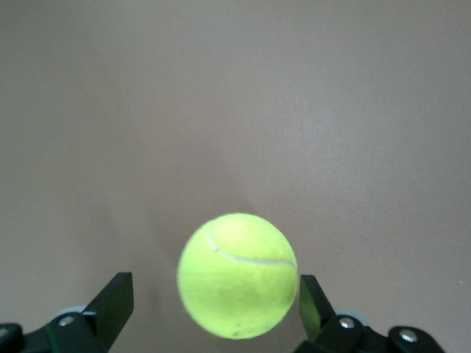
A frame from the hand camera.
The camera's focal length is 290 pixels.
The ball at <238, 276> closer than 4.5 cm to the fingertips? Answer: yes
